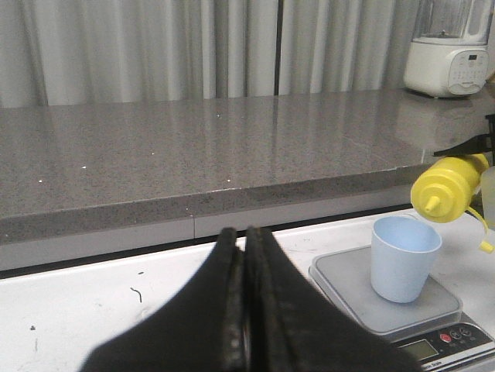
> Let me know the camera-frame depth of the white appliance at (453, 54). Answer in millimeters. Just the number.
1142
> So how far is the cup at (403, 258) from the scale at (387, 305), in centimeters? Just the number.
7.3
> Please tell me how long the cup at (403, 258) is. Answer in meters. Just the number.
0.101
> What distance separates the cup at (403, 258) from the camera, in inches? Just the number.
16.5
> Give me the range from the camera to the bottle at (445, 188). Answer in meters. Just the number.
0.440
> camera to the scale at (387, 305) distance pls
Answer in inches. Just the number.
17.9
